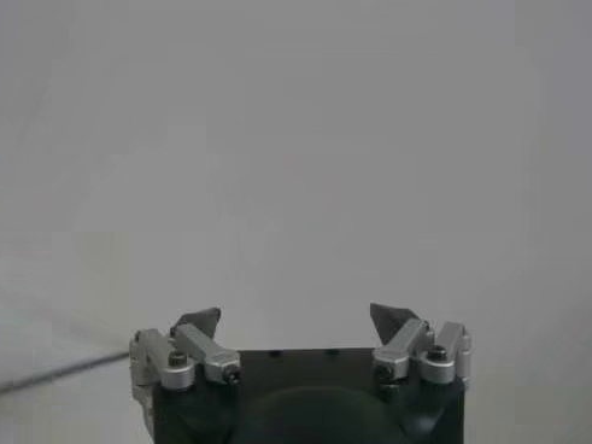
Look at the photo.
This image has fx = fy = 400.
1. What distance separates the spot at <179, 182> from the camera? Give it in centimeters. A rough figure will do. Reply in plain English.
The distance between the lens and the spot at <179, 182> is 47 centimeters.
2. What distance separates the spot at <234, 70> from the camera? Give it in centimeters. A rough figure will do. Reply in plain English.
The distance between the lens and the spot at <234, 70> is 43 centimeters.
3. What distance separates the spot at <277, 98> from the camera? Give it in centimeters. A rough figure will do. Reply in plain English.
The distance between the lens and the spot at <277, 98> is 43 centimeters.
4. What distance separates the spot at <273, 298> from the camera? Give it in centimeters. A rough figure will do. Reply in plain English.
The distance between the lens and the spot at <273, 298> is 48 centimeters.
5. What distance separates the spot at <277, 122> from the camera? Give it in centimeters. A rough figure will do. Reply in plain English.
The distance between the lens and the spot at <277, 122> is 43 centimeters.
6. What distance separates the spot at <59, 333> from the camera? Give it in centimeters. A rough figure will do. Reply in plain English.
The distance between the lens and the spot at <59, 333> is 52 centimeters.
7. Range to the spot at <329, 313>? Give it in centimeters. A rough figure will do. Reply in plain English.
Seen from the camera, the spot at <329, 313> lies at a depth of 46 centimeters.
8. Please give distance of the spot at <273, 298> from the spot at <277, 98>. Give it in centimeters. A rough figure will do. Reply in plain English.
The distance of the spot at <273, 298> from the spot at <277, 98> is about 23 centimeters.
